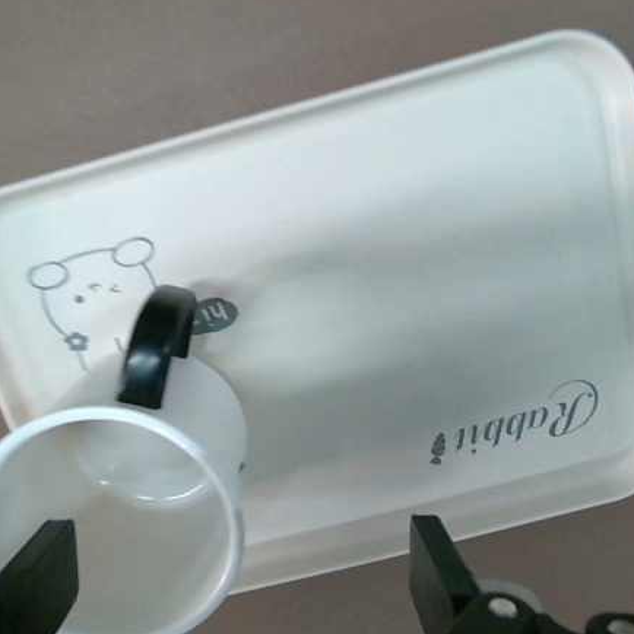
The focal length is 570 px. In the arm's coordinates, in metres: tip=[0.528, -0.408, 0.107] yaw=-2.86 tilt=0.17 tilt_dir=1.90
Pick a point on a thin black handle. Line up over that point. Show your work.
Thin black handle: pixel (162, 330)
Where the gripper would land: (258, 386)
Offset right in the image ≈ -0.030 m
Offset up in the image ≈ 0.047 m
Image right, in the arm's axes = (cos(yaw), sin(yaw)) = (cos(-2.86), sin(-2.86)) = (-0.961, -0.278)
Image up, in the arm's axes = (-sin(yaw), cos(yaw)) = (0.278, -0.961)
Move = offset right × image right + offset up × image up = -0.030 × (-0.961, -0.278) + 0.047 × (0.278, -0.961) = (0.042, -0.037) m
Goal = tip + move = (0.528, -0.408) + (0.042, -0.037) = (0.570, -0.445) m
Distance to move = √(0.042² + (-0.037)²) = 0.056 m
Lined up to begin with (within 0.02 m)? 0.056 ≥ 0.02, so no
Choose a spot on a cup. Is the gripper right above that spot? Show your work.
Cup: pixel (139, 466)
Where the gripper would land: (258, 386)
Offset right in the image ≈ -0.059 m
Offset up in the image ≈ -0.039 m
Image right, in the arm's axes = (cos(yaw), sin(yaw)) = (cos(-2.86), sin(-2.86)) = (-0.961, -0.278)
Image up, in the arm's axes = (-sin(yaw), cos(yaw)) = (0.278, -0.961)
Move = offset right × image right + offset up × image up = -0.059 × (-0.961, -0.278) + (-0.039) × (0.278, -0.961) = (0.046, 0.054) m
Goal = tip + move = (0.528, -0.408) + (0.046, 0.054) = (0.574, -0.354) m
Distance to move = √(0.046² + 0.054²) = 0.071 m
Lined up (within 0.02 m)? 0.071 ≥ 0.02, so no
